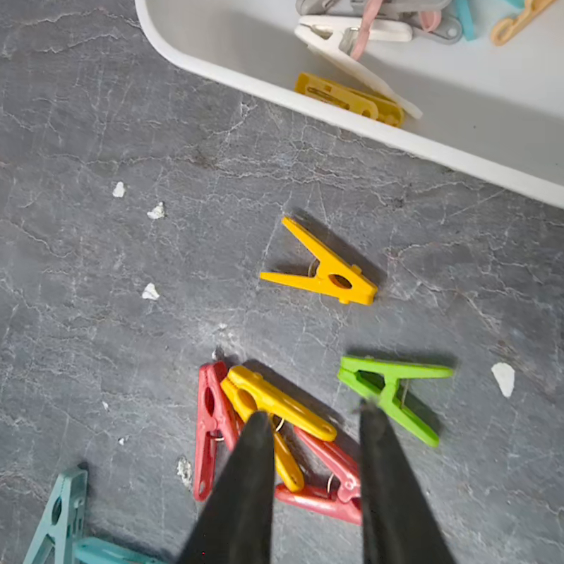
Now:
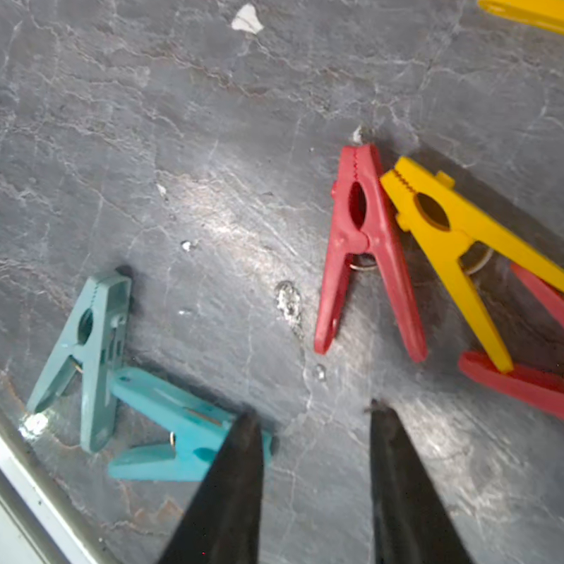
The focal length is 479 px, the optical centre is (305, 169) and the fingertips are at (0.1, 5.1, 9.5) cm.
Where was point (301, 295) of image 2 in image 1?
[190, 463]
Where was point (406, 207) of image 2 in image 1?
[234, 398]
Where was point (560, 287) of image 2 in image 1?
[314, 434]
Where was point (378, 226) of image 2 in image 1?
[220, 412]
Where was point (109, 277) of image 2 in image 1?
[73, 471]
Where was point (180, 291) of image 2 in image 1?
[118, 474]
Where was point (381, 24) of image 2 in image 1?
[220, 289]
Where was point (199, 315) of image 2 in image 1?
[131, 489]
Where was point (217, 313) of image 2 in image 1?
[142, 486]
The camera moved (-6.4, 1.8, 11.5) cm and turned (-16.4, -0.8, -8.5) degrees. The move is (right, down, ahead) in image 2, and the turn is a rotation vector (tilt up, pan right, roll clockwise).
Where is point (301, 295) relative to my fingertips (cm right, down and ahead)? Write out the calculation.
In image 1: (190, 463)
Lens distortion: small
Without the rotation = (190, 463) rotated by (16.4, 0.8, 8.5) degrees = (182, 282)
Disparity in x = 182 − 301 = -119 px
Pixels from centre = 182 − 305 = -123 px
Depth = (focal length × move right − pixels from centre × move ahead) ÷ disparity = (479 × (-6.4) − (-123) × 11.5) ÷ (-119) = (-3065.6 − (-1414.5)) ÷ (-119) = -1651.1 ÷ (-119) = 13.9 cm
Right of the camera ≈ -0.1 cm
Down from the camera ≈ 3.4 cm
Offset = (right, down, depth) − fingertips = (-0.1, 3.4, 13.9) − (0.1, 5.1, 9.5) = (-0.2, -1.7, 4.4) cm
Between the fingers? no
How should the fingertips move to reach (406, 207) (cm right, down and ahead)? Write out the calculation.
In image 1: (234, 398)
Lens distortion: small
Without the rotation = (234, 398) rotated by (16.4, 0.8, 8.5) degrees = (226, 235)
Disparity in x = 226 − 406 = -180 px
Pixels from centre = 226 − 305 = -79 px
Depth = (focal length × move right − pixels from centre × move ahead) ÷ disparity = (479 × (-6.4) − (-79) × 11.5) ÷ (-180) = (-3065.6 − (-908.5)) ÷ (-180) = -2157.1 ÷ (-180) = 12.0 cm
Right of the camera = (x − centre x) × depth ÷ focal length = (406 − 305) × 12.0 ÷ 479 = 2.5 cm
Down from the camera = (y − centre y) × depth ÷ focal length = (207 − 169) × 12.0 ÷ 479 = 1.0 cm
Offset = (right, down, depth) − fingertips = (2.5, 1.0, 12.0) − (0.1, 5.1, 9.5) = (2.4, -4.1, 2.5) cm
Between the fingers? no
